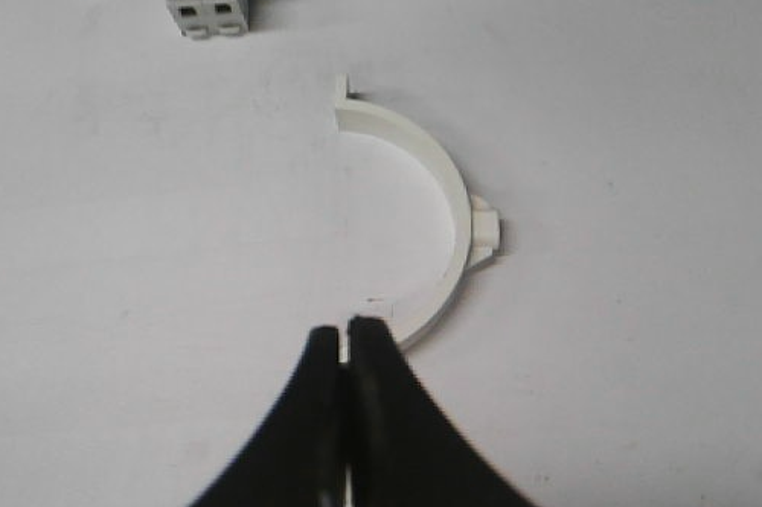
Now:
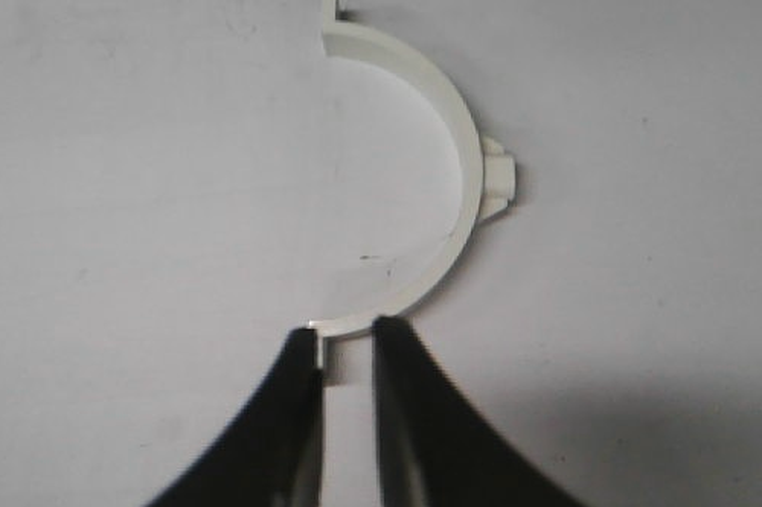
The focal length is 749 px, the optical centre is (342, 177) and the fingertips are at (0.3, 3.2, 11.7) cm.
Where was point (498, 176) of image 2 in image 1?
[484, 227]
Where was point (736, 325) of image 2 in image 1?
[698, 359]
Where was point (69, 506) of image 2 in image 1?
out of view
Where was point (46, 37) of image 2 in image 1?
[100, 117]
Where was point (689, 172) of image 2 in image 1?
[651, 228]
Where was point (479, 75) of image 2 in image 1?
[469, 145]
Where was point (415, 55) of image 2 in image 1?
[414, 128]
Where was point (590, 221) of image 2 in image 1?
[566, 269]
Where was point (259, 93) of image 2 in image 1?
[280, 162]
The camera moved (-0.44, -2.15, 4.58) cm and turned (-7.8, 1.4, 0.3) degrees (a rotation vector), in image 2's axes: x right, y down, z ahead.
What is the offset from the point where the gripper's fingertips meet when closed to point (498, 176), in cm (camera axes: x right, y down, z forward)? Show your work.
In image 1: (484, 227)
Lens distortion: small
Without the rotation = (484, 227) rotated by (7.8, -1.4, -0.3) degrees = (465, 124)
Disparity in y = 124 − 176 = -52 px
Pixels from centre = 124 − 177 = -53 px
Depth = (focal length × move down − pixels from centre × move ahead) / disparity = (749 × (-2.15) − (-53) × 4.58) / (-52) = (-1610.35 − (-242.74)) / (-52) = -1367.61 / (-52) = 26.3 cm
Right of the camera = (x − centre x) × depth / focal length = (498 − 342) × 26.3 / 749 = 5.5 cm
Down from the camera = (y − centre y) × depth / focal length = (176 − 177) × 26.3 / 749 = 0.0 cm
Offset = (right, down, depth) − fingertips = (5.5, 0.0, 26.3) − (0.3, 3.2, 11.7) = (5.2, -3.2, 14.6) cm
If I closed now, would that point be between the fingertips? no
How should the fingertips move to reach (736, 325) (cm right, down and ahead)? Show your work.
In image 1: (698, 359)
Lens distortion: small
Without the rotation = (698, 359) rotated by (7.8, -1.4, -0.3) degrees = (669, 251)
Disparity in y = 251 − 325 = -74 px
Pixels from centre = 251 − 177 = 74 px
Depth = (focal length × move down − pixels from centre × move ahead) / disparity = (749 × (-2.15) − 74 × 4.58) / (-74) = (-1610.35 − 338.92) / (-74) = -1949.27 / (-74) = 26.3 cm
Right of the camera = (x − centre x) × depth / focal length = (736 − 342) × 26.3 / 749 = 13.8 cm
Down from the camera = (y − centre y) × depth / focal length = (325 − 177) × 26.3 / 749 = 5.2 cm
Offset = (right, down, depth) − fingertips = (13.8, 5.2, 26.3) − (0.3, 3.2, 11.7) = (13.5, 2.0, 14.6) cm
If I closed now, would that point be between the fingertips? no
